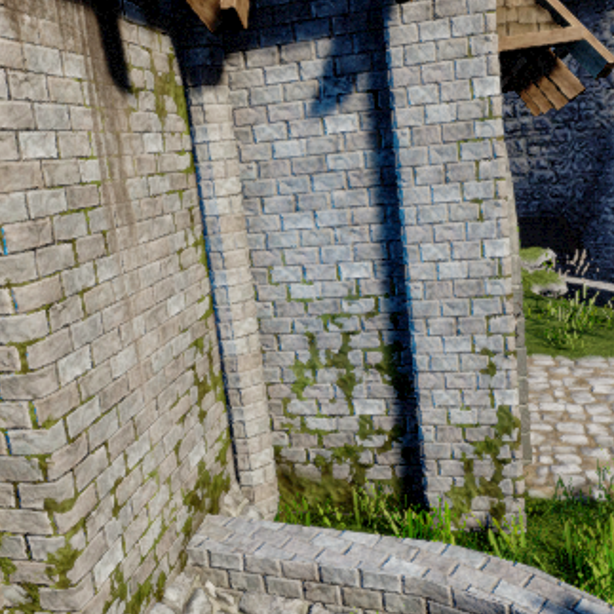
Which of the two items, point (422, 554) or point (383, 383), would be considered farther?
point (383, 383)

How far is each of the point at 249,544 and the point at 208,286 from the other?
250 centimetres

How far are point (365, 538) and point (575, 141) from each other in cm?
2285

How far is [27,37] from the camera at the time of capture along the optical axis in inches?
148

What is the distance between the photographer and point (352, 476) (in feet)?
22.8

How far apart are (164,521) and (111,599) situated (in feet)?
2.81

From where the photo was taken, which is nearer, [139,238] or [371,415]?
[139,238]

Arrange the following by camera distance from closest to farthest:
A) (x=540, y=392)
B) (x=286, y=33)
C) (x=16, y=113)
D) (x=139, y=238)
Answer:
(x=16, y=113) → (x=139, y=238) → (x=286, y=33) → (x=540, y=392)

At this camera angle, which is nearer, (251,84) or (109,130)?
(109,130)

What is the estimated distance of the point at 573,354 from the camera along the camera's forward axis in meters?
11.0

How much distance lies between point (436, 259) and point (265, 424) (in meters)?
2.64

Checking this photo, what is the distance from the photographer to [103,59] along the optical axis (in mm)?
4580

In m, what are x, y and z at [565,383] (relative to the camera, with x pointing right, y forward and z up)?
(4.11, 9.88, -1.15)

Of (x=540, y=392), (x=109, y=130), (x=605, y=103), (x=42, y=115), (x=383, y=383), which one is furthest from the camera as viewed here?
(x=605, y=103)

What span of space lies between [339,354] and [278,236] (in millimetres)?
1417

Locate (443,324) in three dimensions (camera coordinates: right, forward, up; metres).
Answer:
(1.34, 6.02, -0.14)

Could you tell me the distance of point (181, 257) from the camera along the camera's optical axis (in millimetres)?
5829

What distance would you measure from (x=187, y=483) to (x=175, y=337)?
4.48 feet

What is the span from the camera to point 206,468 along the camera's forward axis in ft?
20.6

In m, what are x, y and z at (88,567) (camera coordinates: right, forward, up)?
(-1.50, 4.37, -1.75)

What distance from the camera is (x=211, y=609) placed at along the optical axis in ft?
18.7

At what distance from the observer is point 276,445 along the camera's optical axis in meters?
7.07

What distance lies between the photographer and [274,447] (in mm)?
7080
